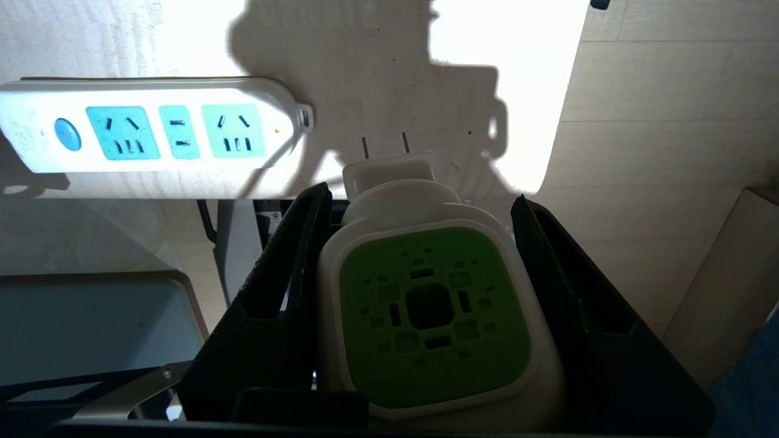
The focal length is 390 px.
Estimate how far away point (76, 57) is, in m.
0.248
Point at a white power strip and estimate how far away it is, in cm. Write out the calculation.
Pixel: (153, 127)
Endpoints: (157, 80), (158, 171)
Apparent span = √((158 - 157)² + (171 - 80)²) = 91 px
True span ≈ 6.1 cm
Depth = focal length × true span / apparent span = 390 × 6.1 / 91 = 26.1 cm
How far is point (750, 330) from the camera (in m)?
1.167
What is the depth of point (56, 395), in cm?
38.5
